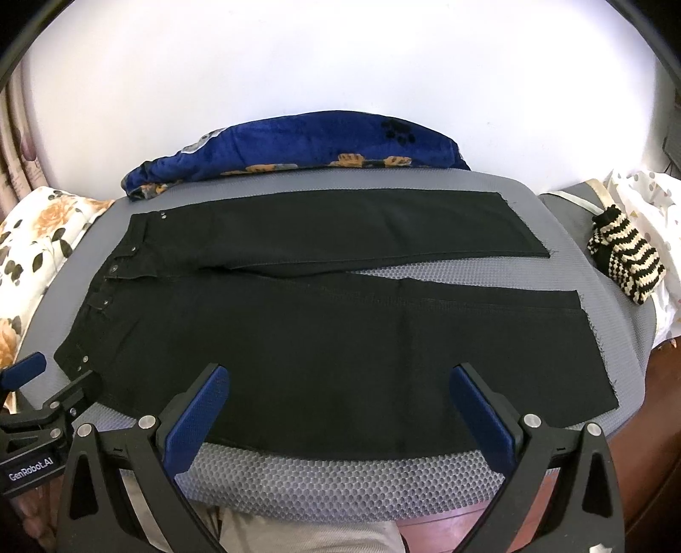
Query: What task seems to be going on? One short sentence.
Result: A pair of black trousers is laid out, seemingly to be folded.
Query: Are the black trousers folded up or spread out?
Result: Spread out flat
Query: The white wall seen at <340, 64> is how far from the camera in mm? Digits only.
Result: 413
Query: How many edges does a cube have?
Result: Twelve edges
Query: Determine whether point <560, 334> is positioned farther from the camera than point <346, 201>. (yes/no)
Result: no
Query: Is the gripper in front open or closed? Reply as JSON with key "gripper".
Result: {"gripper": "open"}
Query: Need depth of point <457, 236> from the camera. Answer in mm. Digits only.
Result: 362
